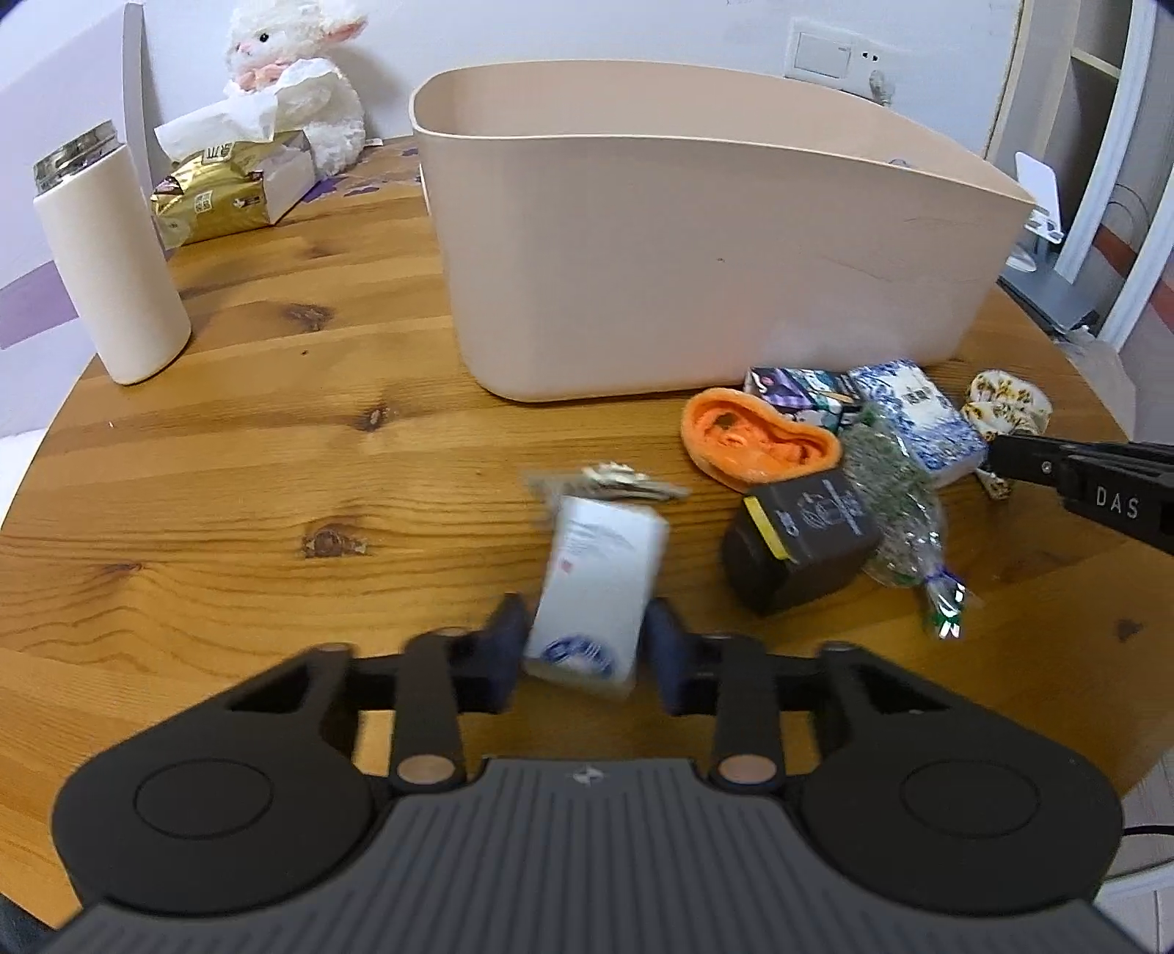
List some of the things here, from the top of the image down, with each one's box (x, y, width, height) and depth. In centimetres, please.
1. beige plastic bin: [410, 61, 622, 340], 15.9 cm
2. gold tissue pack: [151, 131, 165, 119], 34.1 cm
3. blue and white box: [850, 360, 137, 127], 20.4 cm
4. dark patterned small box: [743, 367, 119, 66], 21.0 cm
5. orange fabric scrunchie: [681, 387, 161, 105], 20.2 cm
6. clear plastic wrapper: [840, 407, 126, 231], 17.8 cm
7. black box: [721, 468, 160, 145], 15.6 cm

